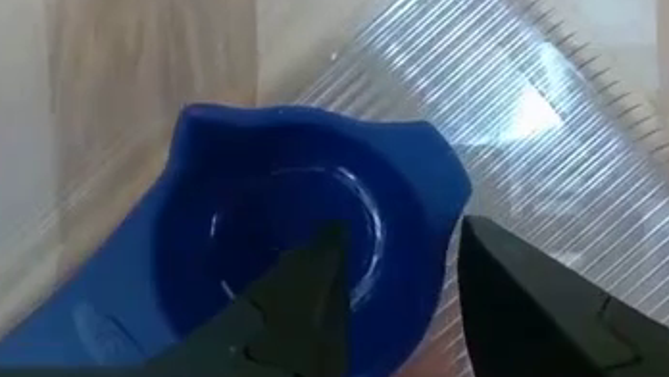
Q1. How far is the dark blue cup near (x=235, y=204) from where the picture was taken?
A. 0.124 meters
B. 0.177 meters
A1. A.

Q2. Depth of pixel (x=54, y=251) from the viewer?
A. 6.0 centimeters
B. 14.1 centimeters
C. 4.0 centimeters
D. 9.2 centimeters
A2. B.

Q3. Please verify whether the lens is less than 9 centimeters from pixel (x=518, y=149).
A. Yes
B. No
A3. B.

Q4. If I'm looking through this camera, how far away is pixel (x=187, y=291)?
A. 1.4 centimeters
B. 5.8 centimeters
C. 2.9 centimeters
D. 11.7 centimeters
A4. D.

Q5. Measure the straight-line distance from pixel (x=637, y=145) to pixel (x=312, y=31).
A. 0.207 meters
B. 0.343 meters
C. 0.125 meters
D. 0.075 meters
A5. D.

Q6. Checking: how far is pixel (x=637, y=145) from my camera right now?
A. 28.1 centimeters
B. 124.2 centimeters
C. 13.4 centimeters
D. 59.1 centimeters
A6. C.

